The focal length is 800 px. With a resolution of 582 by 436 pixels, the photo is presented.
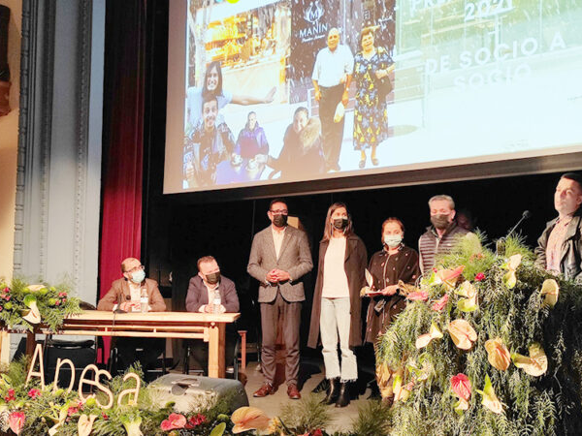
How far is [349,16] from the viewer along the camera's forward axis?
19.0 feet

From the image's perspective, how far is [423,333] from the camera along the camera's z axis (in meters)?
2.97

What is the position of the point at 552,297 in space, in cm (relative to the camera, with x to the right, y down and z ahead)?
(93, 28, 288)

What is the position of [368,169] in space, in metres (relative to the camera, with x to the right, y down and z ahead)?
(0.54, -0.34, 5.65)

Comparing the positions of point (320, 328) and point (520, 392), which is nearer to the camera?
point (520, 392)

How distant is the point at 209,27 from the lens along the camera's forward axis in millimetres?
6797

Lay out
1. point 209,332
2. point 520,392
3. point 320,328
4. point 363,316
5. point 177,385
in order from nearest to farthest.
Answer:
point 520,392 → point 177,385 → point 209,332 → point 320,328 → point 363,316

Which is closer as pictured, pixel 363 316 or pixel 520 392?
pixel 520 392

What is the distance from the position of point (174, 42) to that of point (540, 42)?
11.4ft

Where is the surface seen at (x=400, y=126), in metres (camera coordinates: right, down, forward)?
(0.74, -0.62, 5.46)

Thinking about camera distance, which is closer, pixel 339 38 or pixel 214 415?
pixel 214 415

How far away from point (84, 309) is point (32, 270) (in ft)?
3.98

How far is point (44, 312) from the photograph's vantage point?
434cm

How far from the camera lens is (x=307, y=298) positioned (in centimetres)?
719

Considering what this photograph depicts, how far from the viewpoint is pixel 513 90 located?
485 cm

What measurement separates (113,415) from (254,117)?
3.53 meters

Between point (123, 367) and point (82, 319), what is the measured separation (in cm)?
146

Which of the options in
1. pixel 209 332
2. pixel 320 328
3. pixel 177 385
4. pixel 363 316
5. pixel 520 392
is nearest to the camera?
pixel 520 392

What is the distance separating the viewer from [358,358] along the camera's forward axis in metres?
6.47

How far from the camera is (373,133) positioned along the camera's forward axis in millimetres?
5619

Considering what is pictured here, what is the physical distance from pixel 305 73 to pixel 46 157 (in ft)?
7.30

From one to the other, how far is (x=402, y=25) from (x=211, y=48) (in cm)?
190

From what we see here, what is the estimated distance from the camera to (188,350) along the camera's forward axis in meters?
6.02
